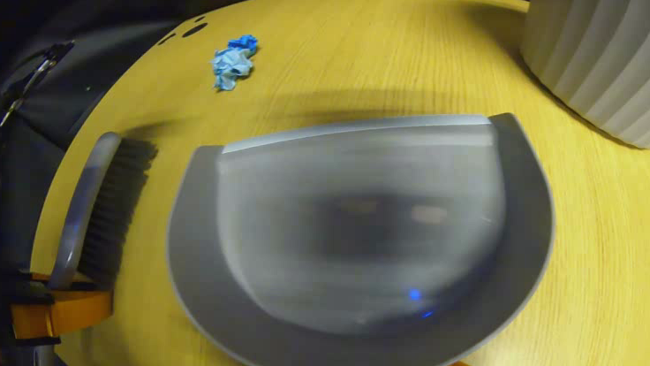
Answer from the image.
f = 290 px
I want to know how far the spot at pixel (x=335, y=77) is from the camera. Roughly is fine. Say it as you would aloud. Twenty centimetres
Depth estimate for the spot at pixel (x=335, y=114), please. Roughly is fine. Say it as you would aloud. Eighteen centimetres
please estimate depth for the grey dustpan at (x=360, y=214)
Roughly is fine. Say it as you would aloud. Fourteen centimetres
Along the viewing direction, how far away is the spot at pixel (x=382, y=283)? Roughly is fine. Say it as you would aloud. Twelve centimetres
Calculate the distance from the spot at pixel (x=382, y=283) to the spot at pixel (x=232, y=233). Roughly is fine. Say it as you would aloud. Nine centimetres
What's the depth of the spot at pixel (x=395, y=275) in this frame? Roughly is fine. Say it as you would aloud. Twelve centimetres
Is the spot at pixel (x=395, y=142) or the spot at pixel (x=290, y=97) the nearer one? The spot at pixel (x=395, y=142)
